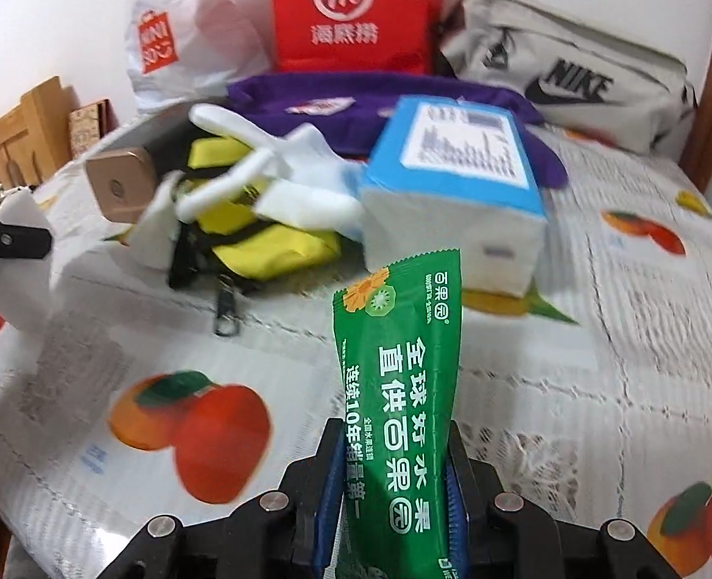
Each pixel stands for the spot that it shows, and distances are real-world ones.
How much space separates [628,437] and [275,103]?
20.14 inches

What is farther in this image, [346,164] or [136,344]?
[346,164]

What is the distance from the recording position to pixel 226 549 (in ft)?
0.182

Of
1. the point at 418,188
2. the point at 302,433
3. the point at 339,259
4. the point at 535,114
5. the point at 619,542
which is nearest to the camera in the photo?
the point at 619,542

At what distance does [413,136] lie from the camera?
204 millimetres

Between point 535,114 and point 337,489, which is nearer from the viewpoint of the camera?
point 337,489

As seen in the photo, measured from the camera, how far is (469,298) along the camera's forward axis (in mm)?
188

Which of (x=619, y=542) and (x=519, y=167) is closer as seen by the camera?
(x=619, y=542)

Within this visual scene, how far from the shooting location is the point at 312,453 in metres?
0.134

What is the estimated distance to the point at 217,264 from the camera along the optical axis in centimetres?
17.7

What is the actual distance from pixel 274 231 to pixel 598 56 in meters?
0.477

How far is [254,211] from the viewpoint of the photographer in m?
0.189

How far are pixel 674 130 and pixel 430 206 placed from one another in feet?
2.169

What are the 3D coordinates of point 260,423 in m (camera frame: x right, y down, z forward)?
(-0.040, 0.054, 0.144)

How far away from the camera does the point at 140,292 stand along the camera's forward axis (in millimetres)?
205

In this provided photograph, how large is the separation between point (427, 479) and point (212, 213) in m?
0.160

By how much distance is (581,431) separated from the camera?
13.0 centimetres

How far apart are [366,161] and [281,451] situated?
0.249 meters

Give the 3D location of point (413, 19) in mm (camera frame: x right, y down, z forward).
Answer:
(66, -368, 406)

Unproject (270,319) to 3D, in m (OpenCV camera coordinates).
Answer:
(-0.043, 0.014, 0.183)

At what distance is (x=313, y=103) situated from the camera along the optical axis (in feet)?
1.391

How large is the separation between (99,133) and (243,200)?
895 millimetres

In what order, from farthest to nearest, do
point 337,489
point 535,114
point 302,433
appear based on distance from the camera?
point 535,114, point 302,433, point 337,489
